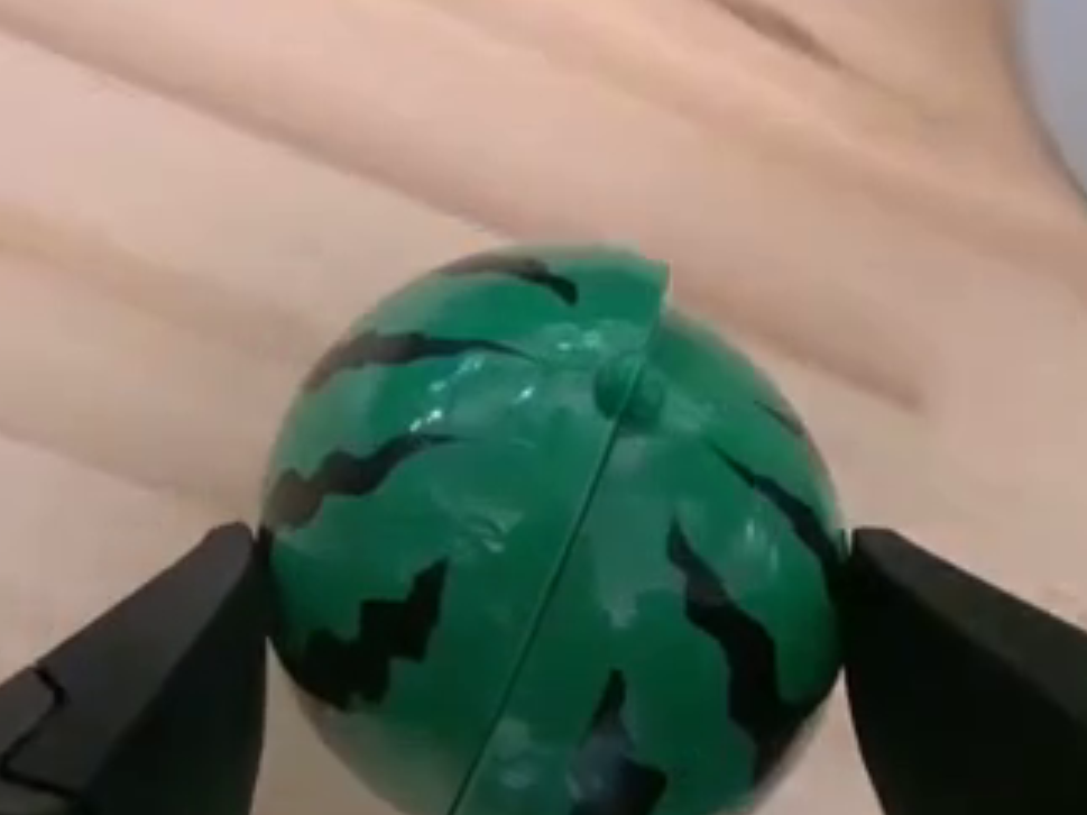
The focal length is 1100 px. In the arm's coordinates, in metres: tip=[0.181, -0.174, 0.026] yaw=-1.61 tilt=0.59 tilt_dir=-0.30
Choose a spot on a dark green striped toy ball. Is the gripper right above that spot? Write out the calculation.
Dark green striped toy ball: pixel (556, 537)
Going straight down, the gripper lands at: (582, 577)
Gap right in the image ≈ -0.007 m
Gap up in the image ≈ 0.003 m
Image right, in the arm's axes = (cos(yaw), sin(yaw)) = (cos(-1.61), sin(-1.61)) = (-0.039, -0.999)
Image up, in the arm's axes = (-sin(yaw), cos(yaw)) = (0.999, -0.039)
Move = gap right × image right + gap up × image up = -0.007 × (-0.039, -0.999) + 0.003 × (0.999, -0.039) = (0.003, 0.007) m
Target = tip + move = (0.181, -0.174) + (0.003, 0.007) = (0.184, -0.167) m
Length of the move = √(0.003² + 0.007²) = 0.008 m
Lined up (within 0.02 m)? 0.008 < 0.02, so yes
